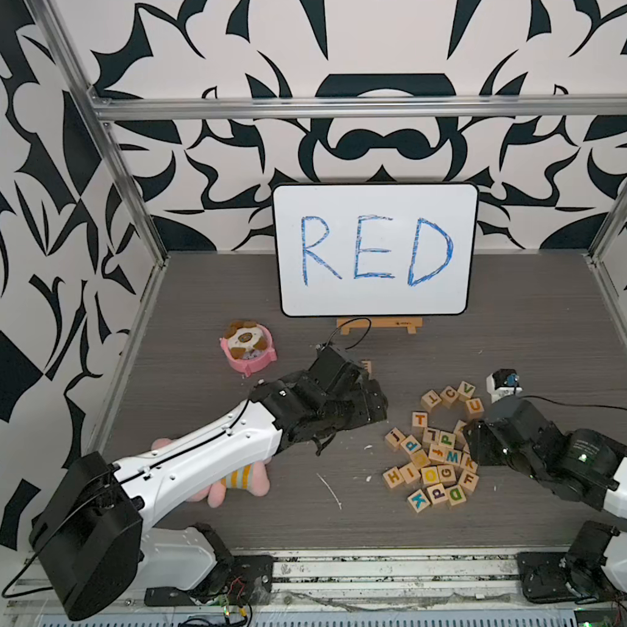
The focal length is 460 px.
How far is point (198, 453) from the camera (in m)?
0.489
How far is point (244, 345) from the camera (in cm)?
96.4
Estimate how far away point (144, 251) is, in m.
1.225
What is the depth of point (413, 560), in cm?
78.6
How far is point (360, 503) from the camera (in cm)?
84.1
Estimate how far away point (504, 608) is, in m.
0.736
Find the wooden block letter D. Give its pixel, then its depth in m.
(456, 496), 0.815 m
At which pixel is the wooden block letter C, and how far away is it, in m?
(449, 395), 0.937 m
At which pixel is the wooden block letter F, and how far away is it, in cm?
(468, 481), 83.3 cm
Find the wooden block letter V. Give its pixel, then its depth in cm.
(465, 391), 94.8 cm
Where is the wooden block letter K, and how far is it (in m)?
(418, 500), 0.812 m
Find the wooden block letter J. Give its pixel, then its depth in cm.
(394, 437), 88.6 cm
